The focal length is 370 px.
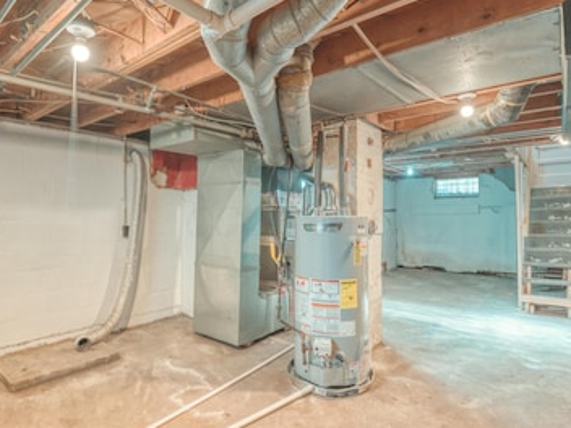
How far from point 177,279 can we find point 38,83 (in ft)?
8.63

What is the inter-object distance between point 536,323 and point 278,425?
11.5 ft

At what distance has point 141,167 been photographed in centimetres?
398

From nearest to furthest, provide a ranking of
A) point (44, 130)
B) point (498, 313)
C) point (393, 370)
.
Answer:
point (393, 370) < point (44, 130) < point (498, 313)

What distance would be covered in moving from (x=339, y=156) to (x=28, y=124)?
107 inches

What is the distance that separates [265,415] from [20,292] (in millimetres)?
2449

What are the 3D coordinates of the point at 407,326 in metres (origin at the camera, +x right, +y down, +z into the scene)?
(1.33, 1.23, 3.95)

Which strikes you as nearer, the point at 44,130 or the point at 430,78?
the point at 430,78

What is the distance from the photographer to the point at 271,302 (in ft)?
12.0

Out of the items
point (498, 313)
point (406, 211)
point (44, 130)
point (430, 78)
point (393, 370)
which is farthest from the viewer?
point (406, 211)

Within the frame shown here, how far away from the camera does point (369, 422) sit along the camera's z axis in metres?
2.08

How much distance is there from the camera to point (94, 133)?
3627mm

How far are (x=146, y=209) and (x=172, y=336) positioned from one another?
4.50 feet

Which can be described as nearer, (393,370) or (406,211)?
(393,370)

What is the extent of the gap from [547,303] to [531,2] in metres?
4.15

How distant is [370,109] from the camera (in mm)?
2737

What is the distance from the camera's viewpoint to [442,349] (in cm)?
325

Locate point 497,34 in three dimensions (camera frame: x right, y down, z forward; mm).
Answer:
(959, -809, 1664)

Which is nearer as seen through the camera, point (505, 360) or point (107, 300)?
point (505, 360)

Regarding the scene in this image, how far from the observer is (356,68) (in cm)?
205

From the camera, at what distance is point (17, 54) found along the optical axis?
76.8 inches

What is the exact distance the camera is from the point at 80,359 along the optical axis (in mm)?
2899

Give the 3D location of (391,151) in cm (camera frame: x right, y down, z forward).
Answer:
(121, -70, 416)
